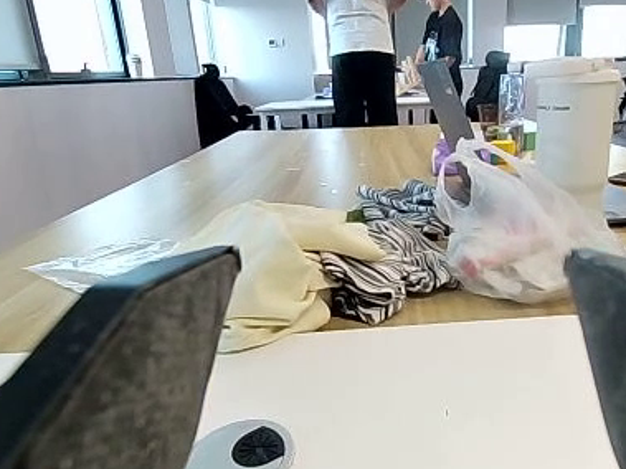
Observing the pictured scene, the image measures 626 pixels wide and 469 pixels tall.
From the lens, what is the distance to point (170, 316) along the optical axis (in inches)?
3.00

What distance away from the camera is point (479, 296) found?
1.444ft

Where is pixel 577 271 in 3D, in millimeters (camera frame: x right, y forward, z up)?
(47, 84, -7)

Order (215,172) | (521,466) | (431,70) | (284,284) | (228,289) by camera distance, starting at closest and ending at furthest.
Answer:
(228,289) → (521,466) → (284,284) → (431,70) → (215,172)

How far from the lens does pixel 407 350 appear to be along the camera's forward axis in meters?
0.350

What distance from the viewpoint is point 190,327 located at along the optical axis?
3.22 inches

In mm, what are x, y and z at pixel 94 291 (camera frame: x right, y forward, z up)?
(-28, 71, -7)

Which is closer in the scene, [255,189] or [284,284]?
[284,284]

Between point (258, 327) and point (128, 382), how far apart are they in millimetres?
328

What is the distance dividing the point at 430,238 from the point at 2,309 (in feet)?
1.347

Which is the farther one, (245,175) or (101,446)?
(245,175)

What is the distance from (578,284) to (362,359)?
0.276 m

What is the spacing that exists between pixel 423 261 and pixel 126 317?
44.0 centimetres

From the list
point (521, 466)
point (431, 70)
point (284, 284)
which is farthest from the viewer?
point (431, 70)

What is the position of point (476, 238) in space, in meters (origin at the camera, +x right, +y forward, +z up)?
(0.156, 0.460, -0.004)

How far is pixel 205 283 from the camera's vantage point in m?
0.088

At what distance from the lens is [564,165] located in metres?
0.543

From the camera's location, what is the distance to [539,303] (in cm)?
41.6

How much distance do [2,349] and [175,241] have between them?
8.67 inches

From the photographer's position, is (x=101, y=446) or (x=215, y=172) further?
(x=215, y=172)

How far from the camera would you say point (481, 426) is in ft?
0.898

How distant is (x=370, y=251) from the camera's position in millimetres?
438
